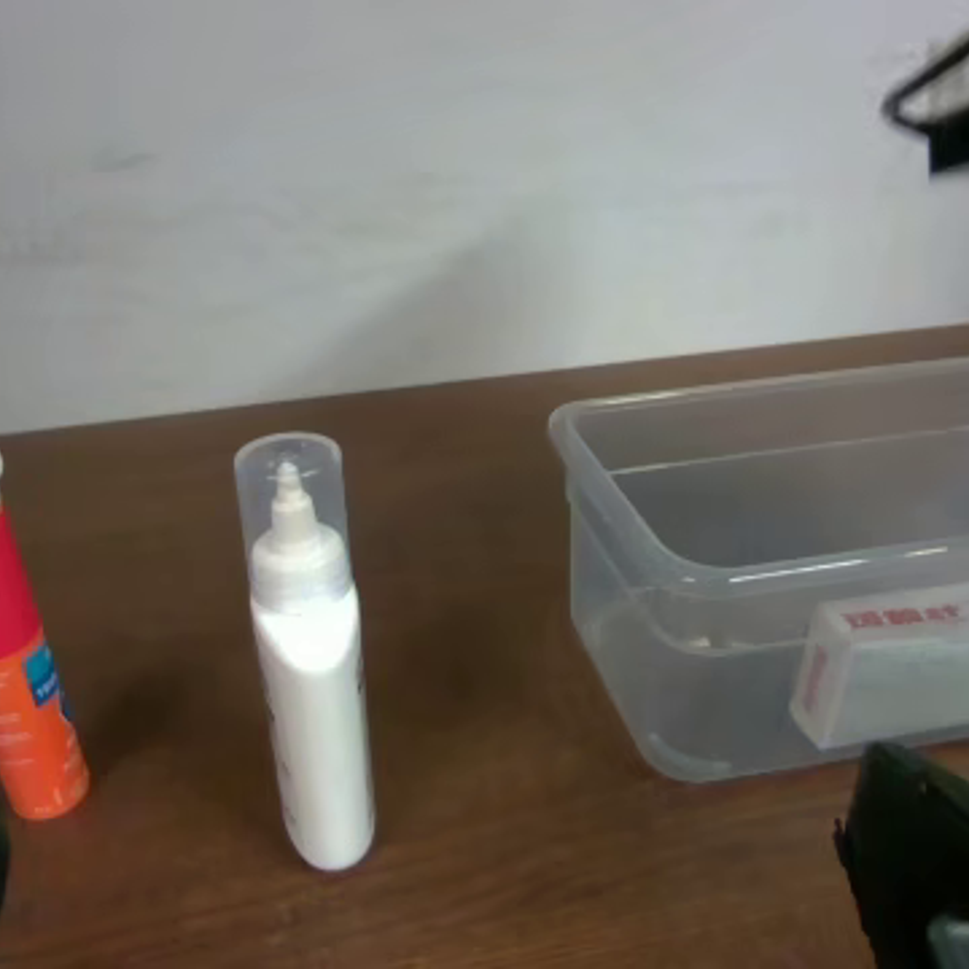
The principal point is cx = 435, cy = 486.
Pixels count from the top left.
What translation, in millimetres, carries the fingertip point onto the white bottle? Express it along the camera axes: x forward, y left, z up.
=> [144, 34, 9]
